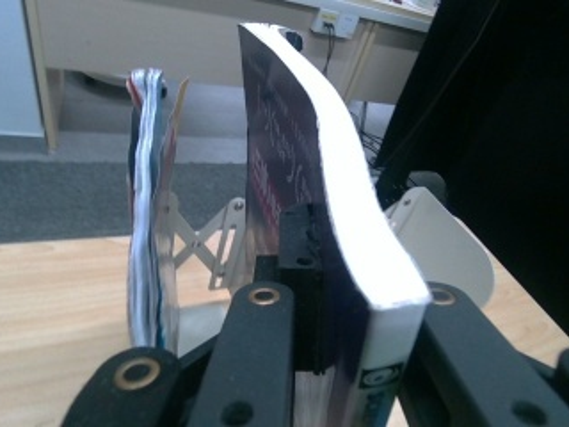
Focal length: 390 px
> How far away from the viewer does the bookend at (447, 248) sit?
41.4 cm
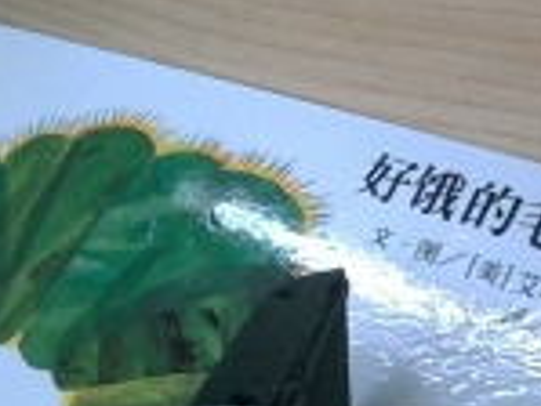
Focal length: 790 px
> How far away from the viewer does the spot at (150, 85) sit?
15.9 cm
